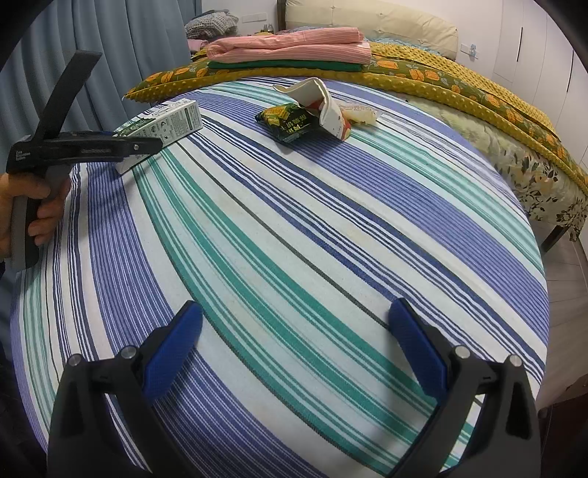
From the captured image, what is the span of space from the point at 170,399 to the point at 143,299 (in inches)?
2.53

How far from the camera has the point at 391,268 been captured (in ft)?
0.41

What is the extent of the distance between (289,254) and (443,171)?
0.596 ft

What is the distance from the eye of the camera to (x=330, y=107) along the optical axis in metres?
0.16

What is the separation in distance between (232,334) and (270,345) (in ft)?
0.07

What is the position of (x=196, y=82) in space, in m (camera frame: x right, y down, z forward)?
(-0.221, -0.367, 0.381)

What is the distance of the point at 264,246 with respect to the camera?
0.452 ft

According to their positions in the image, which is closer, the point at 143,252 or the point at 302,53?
the point at 143,252

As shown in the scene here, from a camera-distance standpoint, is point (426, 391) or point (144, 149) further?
point (144, 149)

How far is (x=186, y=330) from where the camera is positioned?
0.09 m

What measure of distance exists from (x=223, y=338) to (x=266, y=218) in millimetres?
82

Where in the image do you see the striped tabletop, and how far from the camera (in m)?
[312, 257], 0.132 m

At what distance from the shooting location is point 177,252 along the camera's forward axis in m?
0.14

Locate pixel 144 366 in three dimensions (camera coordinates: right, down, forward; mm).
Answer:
(-53, 44, 59)

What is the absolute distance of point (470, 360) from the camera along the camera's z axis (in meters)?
0.06

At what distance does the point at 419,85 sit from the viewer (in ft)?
1.14

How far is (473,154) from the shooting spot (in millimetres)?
216
